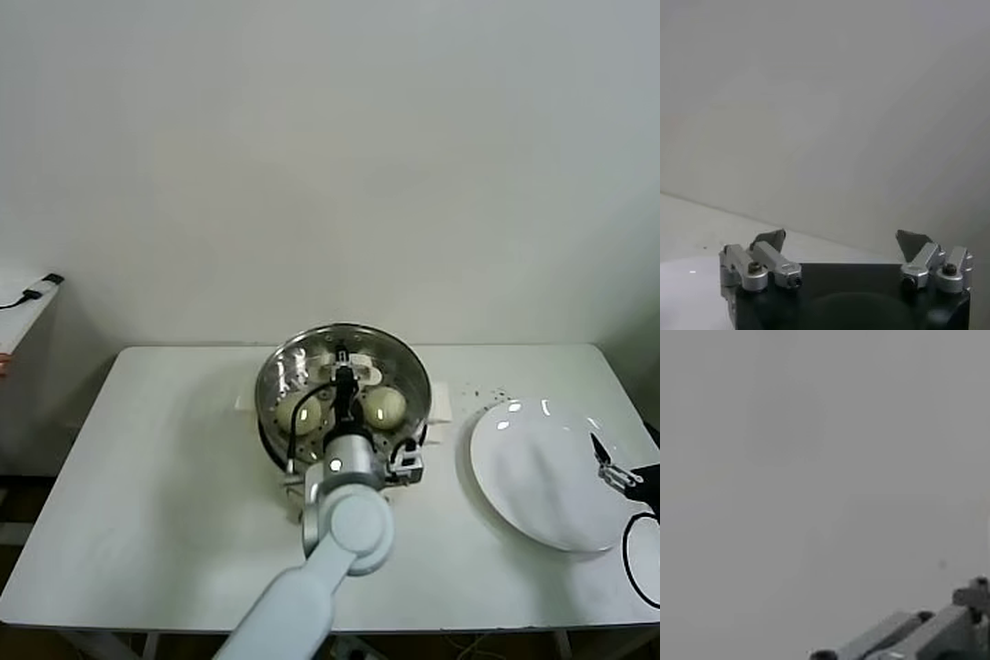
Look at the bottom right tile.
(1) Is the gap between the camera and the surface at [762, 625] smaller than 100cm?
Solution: Yep.
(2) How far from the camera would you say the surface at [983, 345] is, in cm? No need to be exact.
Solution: About 46cm.
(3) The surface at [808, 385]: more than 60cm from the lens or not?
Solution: Nope.
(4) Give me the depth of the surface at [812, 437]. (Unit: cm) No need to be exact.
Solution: About 50cm.
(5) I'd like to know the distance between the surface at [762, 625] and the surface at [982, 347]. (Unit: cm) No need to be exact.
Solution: About 30cm.
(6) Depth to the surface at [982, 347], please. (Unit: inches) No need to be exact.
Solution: About 18in.
